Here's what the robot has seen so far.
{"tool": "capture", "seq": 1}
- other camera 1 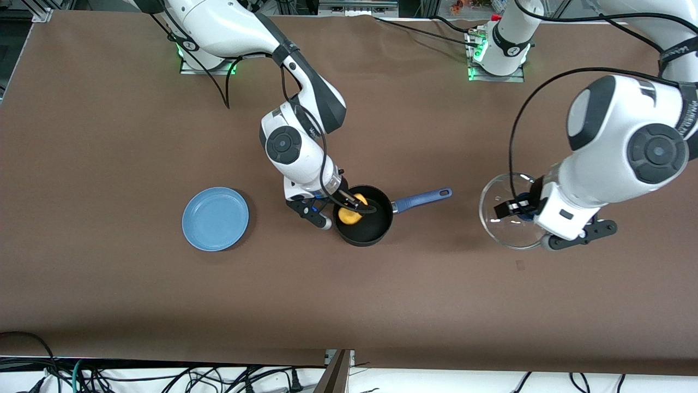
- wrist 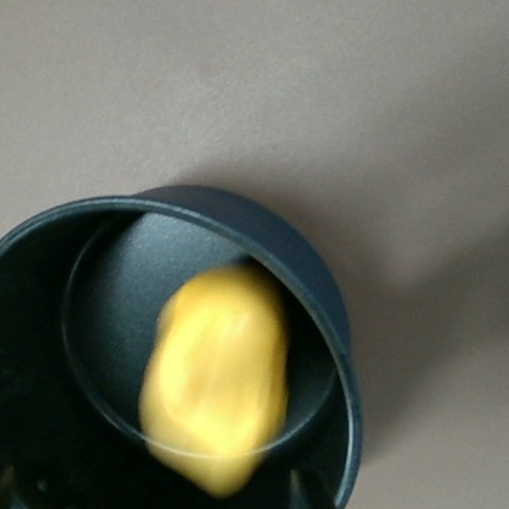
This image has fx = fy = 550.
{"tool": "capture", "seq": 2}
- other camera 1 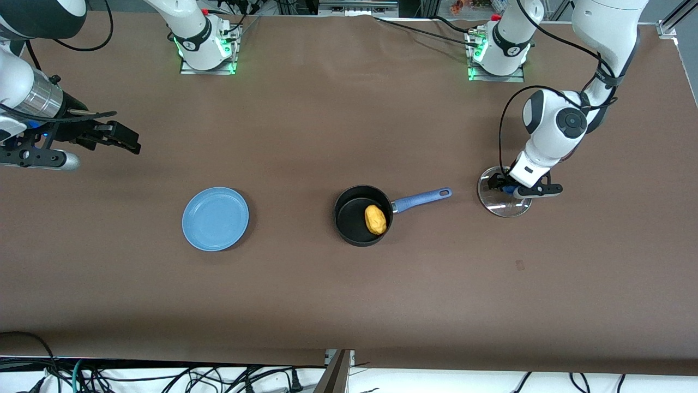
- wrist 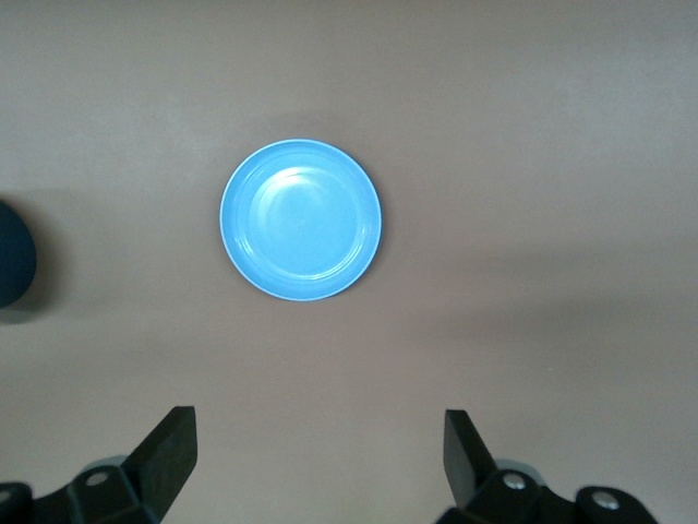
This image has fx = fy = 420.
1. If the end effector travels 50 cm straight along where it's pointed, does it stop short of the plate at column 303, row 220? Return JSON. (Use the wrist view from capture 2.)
{"answer": false}
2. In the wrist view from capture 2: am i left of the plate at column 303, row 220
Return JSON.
{"answer": false}
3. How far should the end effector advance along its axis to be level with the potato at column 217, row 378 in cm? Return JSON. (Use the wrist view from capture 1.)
{"answer_cm": 6.9}
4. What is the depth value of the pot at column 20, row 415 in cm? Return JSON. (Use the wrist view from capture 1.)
{"answer_cm": 26.3}
